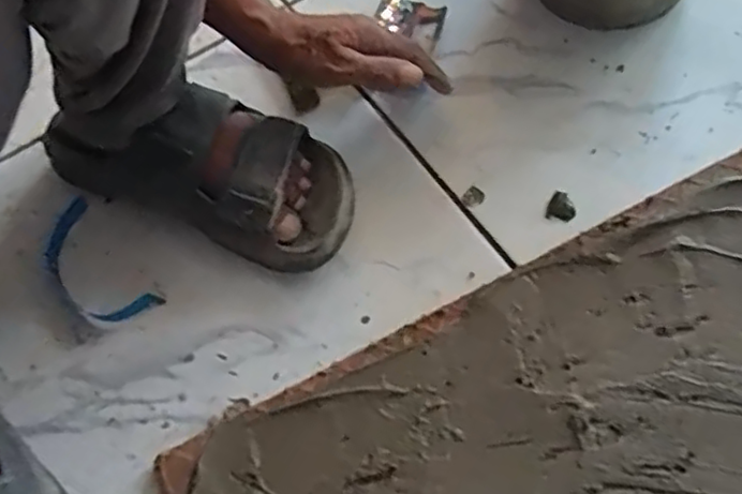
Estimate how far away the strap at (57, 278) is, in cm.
54.5
